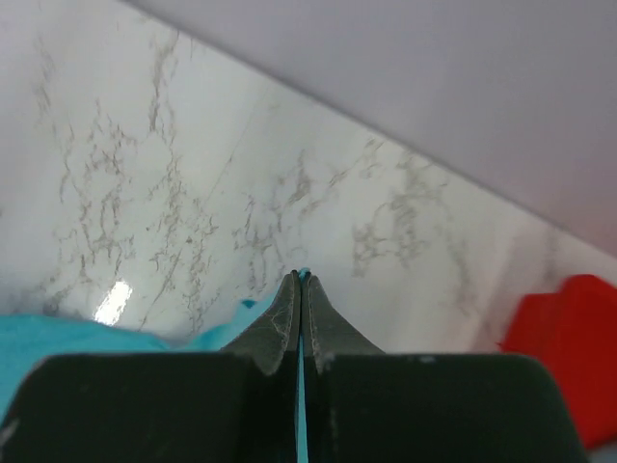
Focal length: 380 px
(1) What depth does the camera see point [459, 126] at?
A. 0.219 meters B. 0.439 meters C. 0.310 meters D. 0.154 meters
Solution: C. 0.310 meters
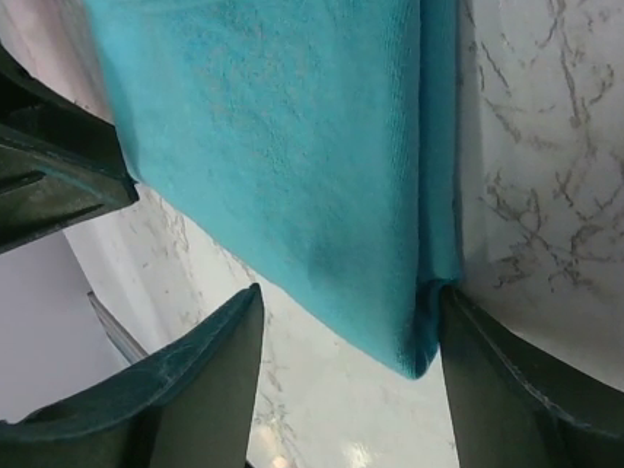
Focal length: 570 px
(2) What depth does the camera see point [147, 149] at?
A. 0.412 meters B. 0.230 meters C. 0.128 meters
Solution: B. 0.230 meters
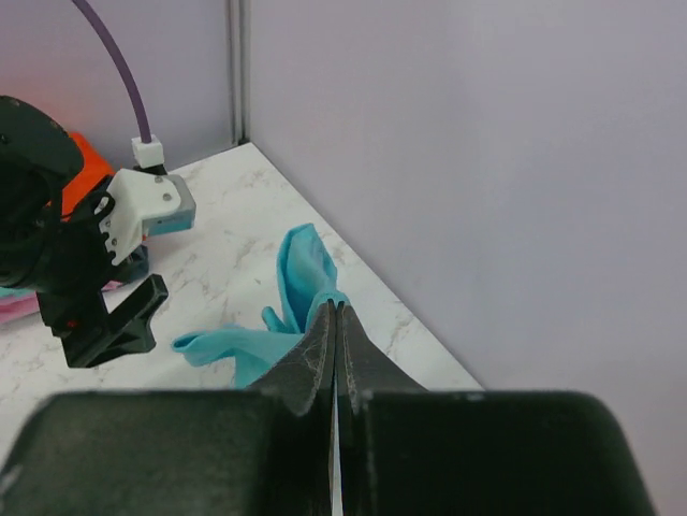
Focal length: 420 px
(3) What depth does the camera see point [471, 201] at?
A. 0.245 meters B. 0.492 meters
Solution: B. 0.492 meters
